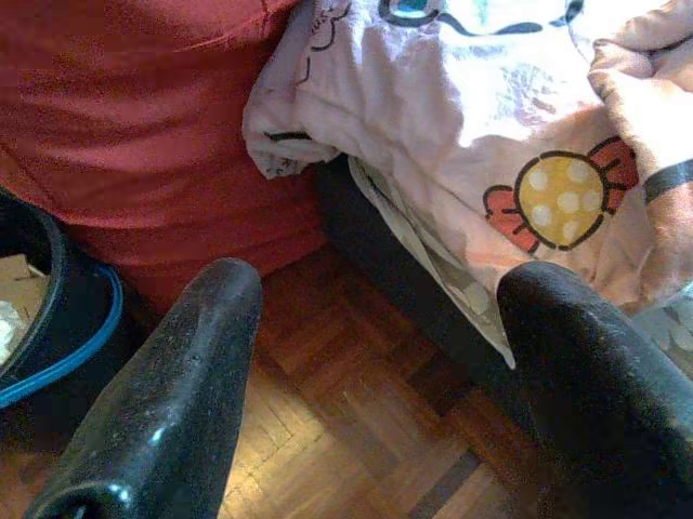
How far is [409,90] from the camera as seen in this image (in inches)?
14.18

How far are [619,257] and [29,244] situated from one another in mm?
593

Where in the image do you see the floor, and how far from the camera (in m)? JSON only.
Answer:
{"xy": [357, 434], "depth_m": 0.628}

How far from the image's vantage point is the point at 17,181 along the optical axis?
44.0 centimetres

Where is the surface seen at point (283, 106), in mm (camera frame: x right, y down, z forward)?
(-73, -168, 481)

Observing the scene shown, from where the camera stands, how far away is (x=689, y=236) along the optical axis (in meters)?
0.200

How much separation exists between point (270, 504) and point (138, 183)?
452 mm

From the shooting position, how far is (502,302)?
0.336 ft

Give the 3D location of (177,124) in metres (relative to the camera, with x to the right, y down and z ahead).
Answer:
(-0.185, -0.144, 0.468)

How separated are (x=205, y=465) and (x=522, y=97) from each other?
339 millimetres

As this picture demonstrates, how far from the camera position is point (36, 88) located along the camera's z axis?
0.349 meters

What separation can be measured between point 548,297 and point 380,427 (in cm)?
59.7

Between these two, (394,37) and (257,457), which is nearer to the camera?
(394,37)

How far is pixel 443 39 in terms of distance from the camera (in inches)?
13.78

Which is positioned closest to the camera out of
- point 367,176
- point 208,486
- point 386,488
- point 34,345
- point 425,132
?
point 208,486

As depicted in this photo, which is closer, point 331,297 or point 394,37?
point 394,37

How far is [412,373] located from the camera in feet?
2.187

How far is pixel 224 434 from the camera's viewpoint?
7.2 cm
